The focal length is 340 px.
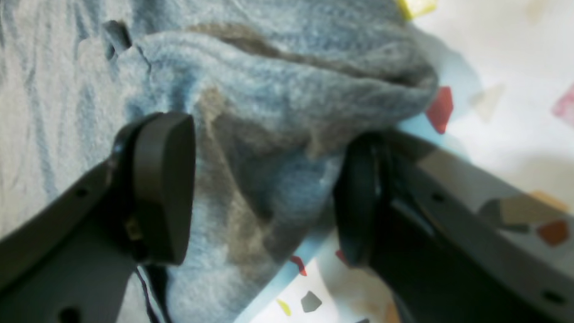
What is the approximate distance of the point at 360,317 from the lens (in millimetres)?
126

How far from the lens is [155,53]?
12.9 centimetres

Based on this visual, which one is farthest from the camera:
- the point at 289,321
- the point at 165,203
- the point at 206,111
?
the point at 289,321

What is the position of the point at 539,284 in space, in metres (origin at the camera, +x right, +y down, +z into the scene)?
(0.040, 0.020, 0.057)

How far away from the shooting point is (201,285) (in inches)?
5.60

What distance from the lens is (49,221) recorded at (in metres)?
0.07

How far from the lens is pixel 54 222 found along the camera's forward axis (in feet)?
0.22

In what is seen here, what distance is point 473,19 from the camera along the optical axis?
0.09 meters

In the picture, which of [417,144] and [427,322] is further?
[417,144]

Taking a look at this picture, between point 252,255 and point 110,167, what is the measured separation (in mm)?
60

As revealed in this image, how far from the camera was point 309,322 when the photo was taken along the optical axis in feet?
0.46

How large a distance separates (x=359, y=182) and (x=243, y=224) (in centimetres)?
4.9

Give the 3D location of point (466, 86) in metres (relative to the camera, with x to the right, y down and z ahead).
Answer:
(0.048, -0.020, 0.097)

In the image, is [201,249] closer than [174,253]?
No

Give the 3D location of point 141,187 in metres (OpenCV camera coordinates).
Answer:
(-0.036, 0.006, 0.082)

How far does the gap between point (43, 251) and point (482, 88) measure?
10.9 centimetres

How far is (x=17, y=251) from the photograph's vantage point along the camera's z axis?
0.06 metres

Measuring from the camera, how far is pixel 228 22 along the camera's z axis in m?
0.12

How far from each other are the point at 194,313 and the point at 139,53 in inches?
4.49

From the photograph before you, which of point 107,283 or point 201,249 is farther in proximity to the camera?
point 201,249

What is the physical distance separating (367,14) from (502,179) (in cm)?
5.7

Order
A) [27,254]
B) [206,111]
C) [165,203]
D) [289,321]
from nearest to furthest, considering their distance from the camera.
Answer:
[27,254], [165,203], [206,111], [289,321]

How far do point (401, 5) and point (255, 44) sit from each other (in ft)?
0.14
